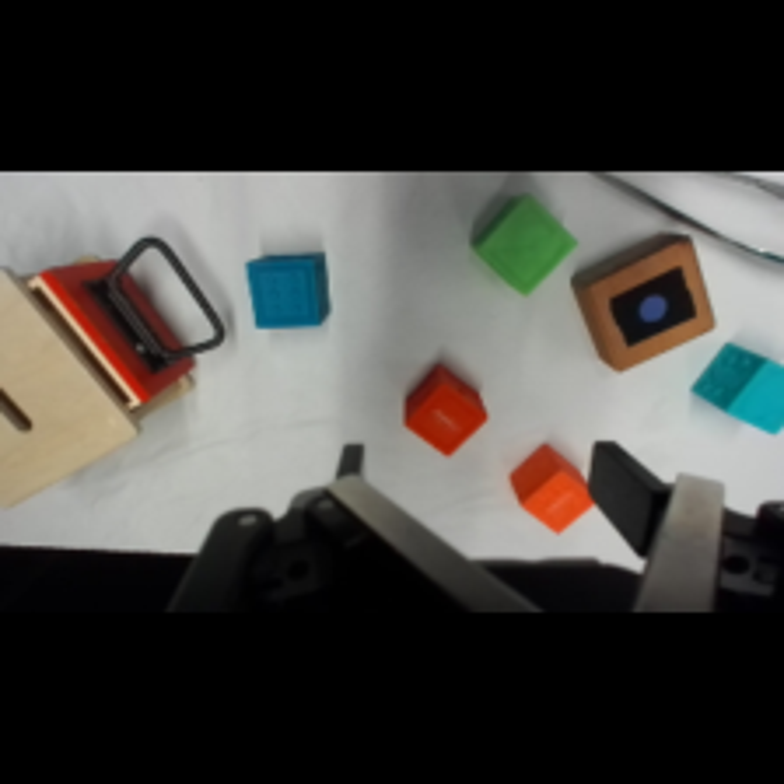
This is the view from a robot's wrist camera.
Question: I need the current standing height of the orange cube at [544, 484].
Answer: 5.3 cm

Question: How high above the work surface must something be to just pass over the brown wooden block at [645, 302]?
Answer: 4.0 cm

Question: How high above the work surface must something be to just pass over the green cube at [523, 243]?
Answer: 5.0 cm

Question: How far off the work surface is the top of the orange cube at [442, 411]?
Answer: 5.1 cm

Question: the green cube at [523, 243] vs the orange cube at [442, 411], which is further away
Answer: the orange cube

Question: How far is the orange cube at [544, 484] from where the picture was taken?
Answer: 40.6 cm

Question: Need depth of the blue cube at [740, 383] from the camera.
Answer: 37.1 cm

